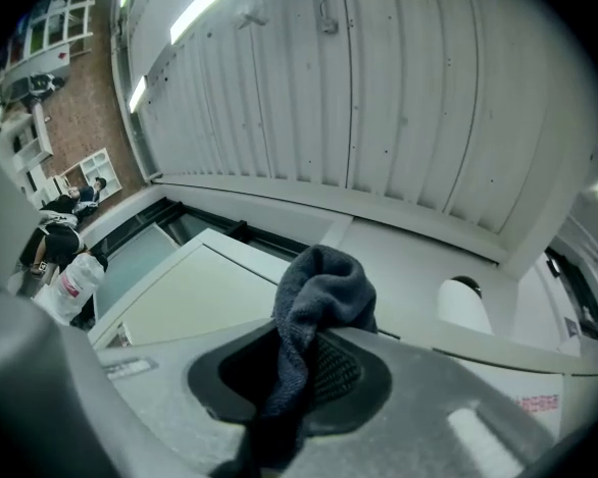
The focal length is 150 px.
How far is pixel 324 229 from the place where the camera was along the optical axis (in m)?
1.113

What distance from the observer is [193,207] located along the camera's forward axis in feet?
7.078

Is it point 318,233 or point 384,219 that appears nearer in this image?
point 384,219

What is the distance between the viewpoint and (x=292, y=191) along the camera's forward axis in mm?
1288

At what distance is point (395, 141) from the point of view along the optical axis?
0.798m

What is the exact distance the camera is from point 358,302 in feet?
0.310

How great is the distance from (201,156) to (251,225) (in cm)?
139.6

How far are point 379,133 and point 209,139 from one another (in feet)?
6.105

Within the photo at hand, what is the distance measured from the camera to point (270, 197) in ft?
4.335

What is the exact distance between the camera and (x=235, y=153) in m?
1.516

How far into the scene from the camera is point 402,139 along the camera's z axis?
767 millimetres

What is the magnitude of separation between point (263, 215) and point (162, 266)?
1.230 m

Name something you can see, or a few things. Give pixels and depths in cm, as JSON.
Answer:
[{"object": "cloth", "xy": [312, 317], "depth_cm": 8.1}]

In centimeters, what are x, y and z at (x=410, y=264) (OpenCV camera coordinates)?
(60.1, 13.4, 72.7)

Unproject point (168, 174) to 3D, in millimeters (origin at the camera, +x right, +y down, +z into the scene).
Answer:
(-3034, -1533, 2829)

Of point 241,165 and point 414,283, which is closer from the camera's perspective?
point 414,283

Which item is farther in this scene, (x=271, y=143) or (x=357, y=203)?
(x=271, y=143)

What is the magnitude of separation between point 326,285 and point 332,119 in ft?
3.919
